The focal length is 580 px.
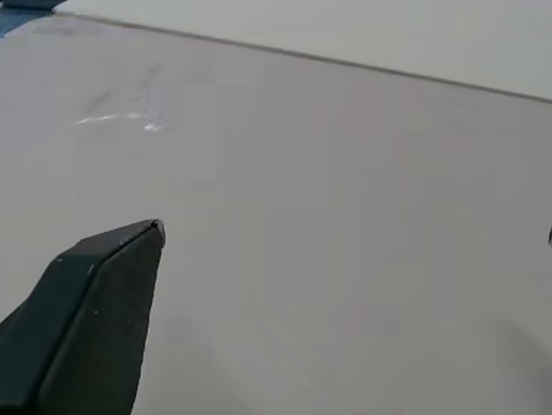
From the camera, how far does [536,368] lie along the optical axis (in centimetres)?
11.5

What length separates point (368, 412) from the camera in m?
0.11

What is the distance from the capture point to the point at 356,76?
9.22 inches

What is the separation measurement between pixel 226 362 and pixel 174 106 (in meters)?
0.13

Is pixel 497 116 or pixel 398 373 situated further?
pixel 497 116

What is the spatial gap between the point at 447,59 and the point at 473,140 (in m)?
0.06

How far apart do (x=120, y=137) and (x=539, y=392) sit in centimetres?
15.6

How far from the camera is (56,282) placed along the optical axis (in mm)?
72

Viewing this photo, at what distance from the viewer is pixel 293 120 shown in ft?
0.69

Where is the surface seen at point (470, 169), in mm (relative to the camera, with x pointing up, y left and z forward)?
(12, -62, 180)

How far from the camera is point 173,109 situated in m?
0.22

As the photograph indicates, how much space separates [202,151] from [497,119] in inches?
4.14

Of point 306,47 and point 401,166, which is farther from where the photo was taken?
point 306,47

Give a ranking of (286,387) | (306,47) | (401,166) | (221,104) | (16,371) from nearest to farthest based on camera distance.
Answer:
(16,371)
(286,387)
(401,166)
(221,104)
(306,47)

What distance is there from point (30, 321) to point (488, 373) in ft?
0.29

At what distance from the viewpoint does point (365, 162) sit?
186 millimetres

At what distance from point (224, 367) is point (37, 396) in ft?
0.21

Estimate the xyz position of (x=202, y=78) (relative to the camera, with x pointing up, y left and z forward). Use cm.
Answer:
(5.4, 3.0, 24.1)

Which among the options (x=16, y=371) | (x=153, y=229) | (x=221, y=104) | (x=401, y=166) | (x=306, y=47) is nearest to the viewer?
(x=16, y=371)

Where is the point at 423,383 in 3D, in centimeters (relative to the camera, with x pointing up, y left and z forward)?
(-3.6, -3.1, 11.7)

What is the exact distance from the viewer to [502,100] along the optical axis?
0.702 feet

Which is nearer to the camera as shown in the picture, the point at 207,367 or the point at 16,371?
the point at 16,371

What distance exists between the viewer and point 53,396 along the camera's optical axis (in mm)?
61
